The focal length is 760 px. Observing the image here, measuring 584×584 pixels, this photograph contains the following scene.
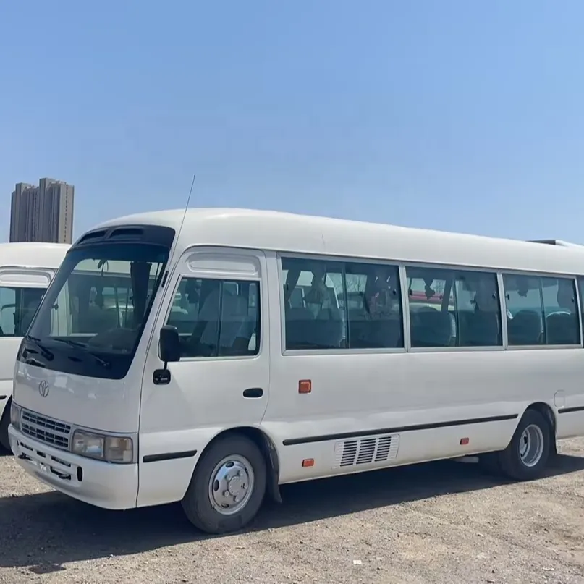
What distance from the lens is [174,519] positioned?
22.5 feet

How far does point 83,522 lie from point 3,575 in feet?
4.52

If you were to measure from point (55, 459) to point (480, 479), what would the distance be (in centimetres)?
521

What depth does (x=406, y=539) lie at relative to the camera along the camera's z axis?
21.4ft

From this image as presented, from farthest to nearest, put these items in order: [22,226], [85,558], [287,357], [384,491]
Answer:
[22,226] > [384,491] > [287,357] > [85,558]

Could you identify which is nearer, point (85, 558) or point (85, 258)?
point (85, 558)

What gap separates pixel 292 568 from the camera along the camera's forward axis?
5.68 m

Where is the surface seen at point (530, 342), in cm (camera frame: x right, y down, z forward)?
(289, 61, 921)

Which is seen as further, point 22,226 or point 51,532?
point 22,226

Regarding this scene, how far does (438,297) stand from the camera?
822cm

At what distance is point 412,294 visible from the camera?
794 centimetres

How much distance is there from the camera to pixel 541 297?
9.46m

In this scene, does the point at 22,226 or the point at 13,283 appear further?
the point at 22,226

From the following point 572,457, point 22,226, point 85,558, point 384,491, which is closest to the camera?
point 85,558

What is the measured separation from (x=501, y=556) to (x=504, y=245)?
4.11 meters

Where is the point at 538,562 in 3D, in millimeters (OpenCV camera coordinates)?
(1960, 2156, 6074)

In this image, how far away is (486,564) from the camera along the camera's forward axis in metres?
5.96

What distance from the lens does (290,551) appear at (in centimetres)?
608

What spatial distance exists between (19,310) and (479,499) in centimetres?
595

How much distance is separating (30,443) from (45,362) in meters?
0.72

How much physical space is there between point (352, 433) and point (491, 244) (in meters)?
3.16

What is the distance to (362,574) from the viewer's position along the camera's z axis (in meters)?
5.61

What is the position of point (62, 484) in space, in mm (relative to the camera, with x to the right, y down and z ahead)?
(-1819, 1527, 6047)
